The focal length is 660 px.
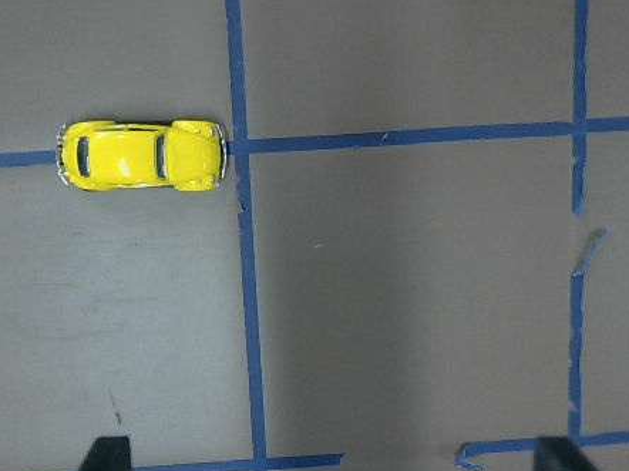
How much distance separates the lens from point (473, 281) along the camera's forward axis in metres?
0.49

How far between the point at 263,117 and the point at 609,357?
316 mm

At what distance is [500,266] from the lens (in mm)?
491

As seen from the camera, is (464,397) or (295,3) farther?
(464,397)

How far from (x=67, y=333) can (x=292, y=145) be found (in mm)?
212

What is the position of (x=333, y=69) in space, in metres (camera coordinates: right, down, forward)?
(0.013, -0.115, 0.454)

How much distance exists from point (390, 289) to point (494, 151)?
0.406 feet

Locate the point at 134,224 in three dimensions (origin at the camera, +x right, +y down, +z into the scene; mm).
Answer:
(-128, -8, 463)

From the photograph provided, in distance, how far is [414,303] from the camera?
491mm

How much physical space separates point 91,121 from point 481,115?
0.27m

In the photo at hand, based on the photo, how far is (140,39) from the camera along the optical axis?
1.441 feet

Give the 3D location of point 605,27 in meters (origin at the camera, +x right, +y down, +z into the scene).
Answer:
(0.202, -0.145, 0.465)

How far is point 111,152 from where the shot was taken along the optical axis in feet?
1.38

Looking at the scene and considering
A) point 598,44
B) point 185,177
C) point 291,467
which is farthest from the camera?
point 291,467

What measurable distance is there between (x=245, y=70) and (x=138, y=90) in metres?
0.07

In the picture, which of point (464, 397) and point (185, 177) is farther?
point (464, 397)

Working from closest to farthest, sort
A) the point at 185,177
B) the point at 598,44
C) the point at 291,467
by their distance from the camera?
the point at 185,177
the point at 598,44
the point at 291,467

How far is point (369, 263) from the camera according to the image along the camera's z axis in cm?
48.2

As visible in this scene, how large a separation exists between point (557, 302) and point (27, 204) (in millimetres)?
391

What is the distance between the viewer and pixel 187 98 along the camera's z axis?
1.477 feet

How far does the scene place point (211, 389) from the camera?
490 mm

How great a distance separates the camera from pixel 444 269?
1.601 feet
